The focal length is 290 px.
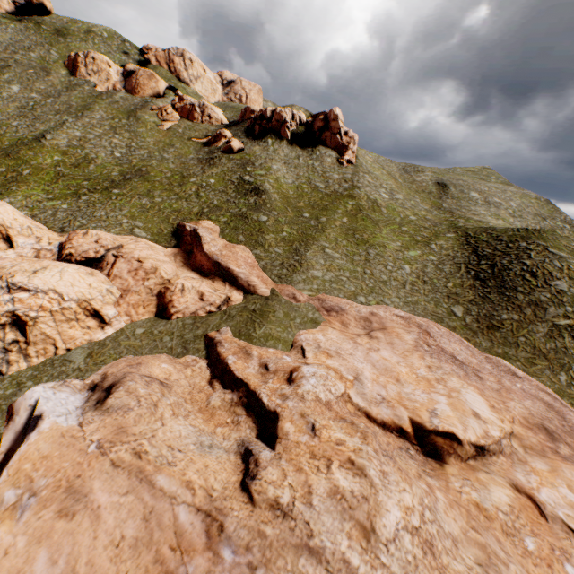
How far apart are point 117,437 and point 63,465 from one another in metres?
2.08

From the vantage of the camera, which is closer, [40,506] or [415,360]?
[40,506]

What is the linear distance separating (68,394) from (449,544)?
66.9 ft

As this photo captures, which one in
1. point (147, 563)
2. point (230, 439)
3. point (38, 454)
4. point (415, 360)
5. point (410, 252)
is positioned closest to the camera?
point (147, 563)

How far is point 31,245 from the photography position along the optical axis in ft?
102

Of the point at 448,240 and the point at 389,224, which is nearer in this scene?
the point at 448,240

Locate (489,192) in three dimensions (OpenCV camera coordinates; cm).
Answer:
(4362, -2041, 6191)

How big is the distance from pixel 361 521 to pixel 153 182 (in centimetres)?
5081

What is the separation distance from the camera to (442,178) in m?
68.6

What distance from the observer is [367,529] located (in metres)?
11.3

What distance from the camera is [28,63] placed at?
6750 centimetres

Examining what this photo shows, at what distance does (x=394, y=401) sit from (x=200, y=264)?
23271 mm

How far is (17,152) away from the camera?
47406 mm

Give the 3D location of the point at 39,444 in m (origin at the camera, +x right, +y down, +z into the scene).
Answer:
(-11.14, 7.10, 12.94)

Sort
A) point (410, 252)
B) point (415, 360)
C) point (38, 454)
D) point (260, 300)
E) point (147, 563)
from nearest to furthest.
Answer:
point (147, 563) < point (38, 454) < point (415, 360) < point (260, 300) < point (410, 252)

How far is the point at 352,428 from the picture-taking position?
15.6 m

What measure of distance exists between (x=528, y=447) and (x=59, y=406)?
27.7m

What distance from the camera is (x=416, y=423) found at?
1783 cm

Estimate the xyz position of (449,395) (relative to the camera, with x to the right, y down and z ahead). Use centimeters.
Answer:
(1134, 753, 2000)

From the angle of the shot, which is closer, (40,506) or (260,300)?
(40,506)

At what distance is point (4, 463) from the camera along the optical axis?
13.2 m

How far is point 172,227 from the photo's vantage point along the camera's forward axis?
39469mm

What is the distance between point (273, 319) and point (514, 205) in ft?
204
